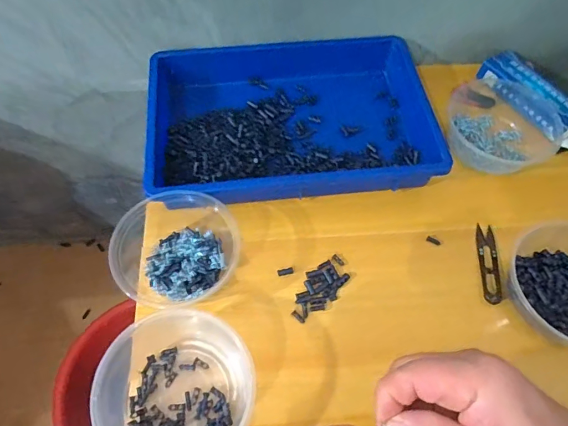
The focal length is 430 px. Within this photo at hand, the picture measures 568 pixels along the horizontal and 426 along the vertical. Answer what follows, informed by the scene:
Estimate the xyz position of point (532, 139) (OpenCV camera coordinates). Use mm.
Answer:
(338, -100, 588)

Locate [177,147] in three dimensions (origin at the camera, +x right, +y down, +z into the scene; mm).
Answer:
(-141, -86, 560)

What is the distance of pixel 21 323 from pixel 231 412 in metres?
0.80

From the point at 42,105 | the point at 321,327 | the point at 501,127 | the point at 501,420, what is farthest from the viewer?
the point at 42,105

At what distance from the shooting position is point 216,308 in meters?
0.48

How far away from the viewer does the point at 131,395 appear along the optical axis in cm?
42.4

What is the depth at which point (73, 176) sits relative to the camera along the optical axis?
0.85 meters

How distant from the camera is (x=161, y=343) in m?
0.45

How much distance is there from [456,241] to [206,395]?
335 mm

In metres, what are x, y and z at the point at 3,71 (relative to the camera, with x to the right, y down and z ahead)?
(-0.417, -0.210, 0.624)

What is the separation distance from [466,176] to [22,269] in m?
1.00

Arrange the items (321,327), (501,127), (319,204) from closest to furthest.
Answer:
(321,327), (319,204), (501,127)

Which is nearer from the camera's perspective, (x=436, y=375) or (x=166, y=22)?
(x=436, y=375)

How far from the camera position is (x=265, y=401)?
1.401ft

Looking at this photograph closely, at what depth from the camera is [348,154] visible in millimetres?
565

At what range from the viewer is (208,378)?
43.7cm

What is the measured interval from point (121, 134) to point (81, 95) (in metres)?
0.10

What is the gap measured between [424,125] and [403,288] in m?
0.21

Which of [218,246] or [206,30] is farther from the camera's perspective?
[206,30]

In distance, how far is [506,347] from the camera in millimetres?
466

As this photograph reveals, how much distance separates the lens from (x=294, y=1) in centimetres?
58.5

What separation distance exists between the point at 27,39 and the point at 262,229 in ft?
1.38

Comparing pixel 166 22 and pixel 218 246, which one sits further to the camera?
pixel 166 22
